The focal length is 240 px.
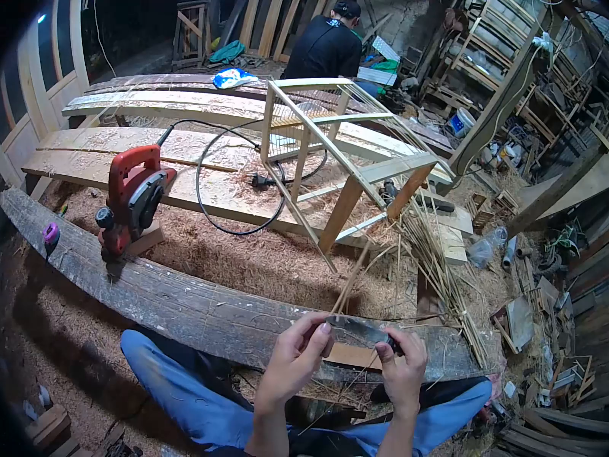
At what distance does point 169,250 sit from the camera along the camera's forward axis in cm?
79.3

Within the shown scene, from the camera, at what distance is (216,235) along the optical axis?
0.842 m

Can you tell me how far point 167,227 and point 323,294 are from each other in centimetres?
68.4

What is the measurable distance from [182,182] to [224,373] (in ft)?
2.185

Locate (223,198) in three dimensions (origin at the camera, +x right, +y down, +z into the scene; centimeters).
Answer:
(-18.9, -7.0, 52.3)

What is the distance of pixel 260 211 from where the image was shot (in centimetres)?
51.9

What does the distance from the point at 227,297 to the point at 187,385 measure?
192 millimetres

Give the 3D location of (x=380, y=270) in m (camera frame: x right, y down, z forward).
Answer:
(0.362, 0.203, 1.063)

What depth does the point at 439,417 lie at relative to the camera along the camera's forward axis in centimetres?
33.7

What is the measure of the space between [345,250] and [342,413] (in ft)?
2.130

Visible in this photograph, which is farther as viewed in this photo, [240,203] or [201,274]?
[201,274]

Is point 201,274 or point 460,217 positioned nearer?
point 460,217

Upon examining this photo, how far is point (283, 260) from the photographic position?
0.899 metres

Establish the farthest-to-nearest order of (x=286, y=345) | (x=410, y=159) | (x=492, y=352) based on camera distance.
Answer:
(x=492, y=352)
(x=410, y=159)
(x=286, y=345)

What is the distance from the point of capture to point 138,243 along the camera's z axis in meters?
0.764

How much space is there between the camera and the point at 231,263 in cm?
82.5

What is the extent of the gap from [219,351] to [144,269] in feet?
0.718

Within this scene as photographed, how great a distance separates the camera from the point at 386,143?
29.99 inches

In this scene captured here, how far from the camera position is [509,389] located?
0.797 m

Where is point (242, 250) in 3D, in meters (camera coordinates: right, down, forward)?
(-0.232, 0.080, 0.855)

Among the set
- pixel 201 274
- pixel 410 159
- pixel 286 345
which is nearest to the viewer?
pixel 286 345

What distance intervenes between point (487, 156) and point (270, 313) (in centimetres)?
297.0

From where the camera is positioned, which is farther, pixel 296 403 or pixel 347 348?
pixel 296 403
